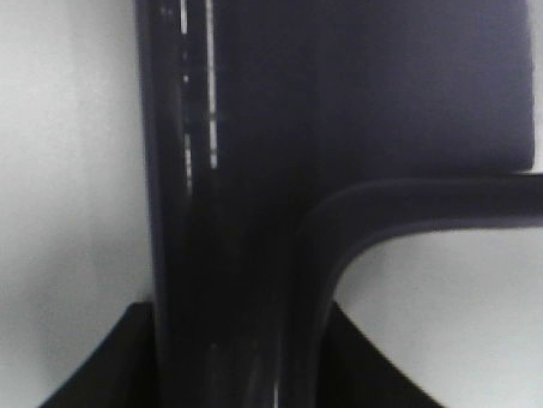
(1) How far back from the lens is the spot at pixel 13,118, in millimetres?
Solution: 105
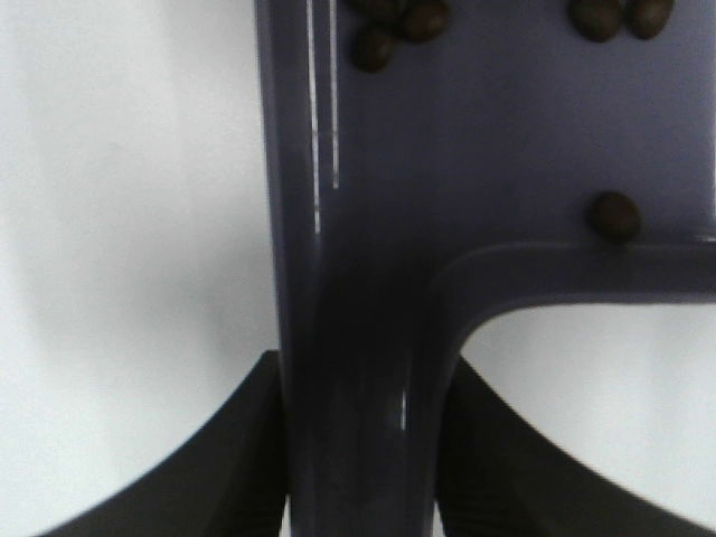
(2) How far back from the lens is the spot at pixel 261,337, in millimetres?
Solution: 141
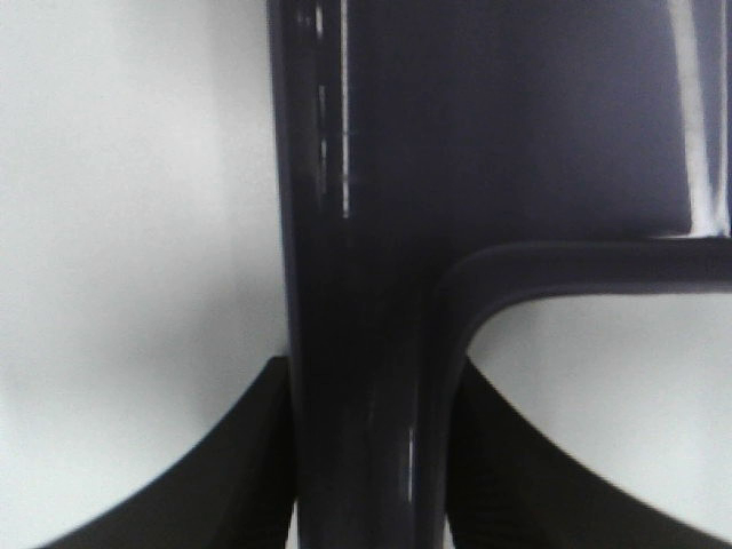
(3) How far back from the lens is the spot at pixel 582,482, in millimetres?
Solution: 76
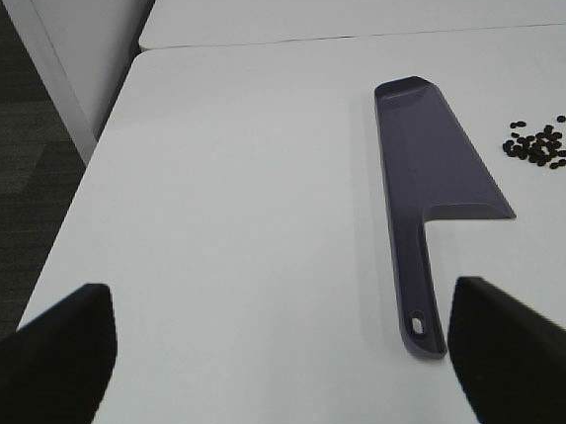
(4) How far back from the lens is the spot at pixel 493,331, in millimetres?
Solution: 99
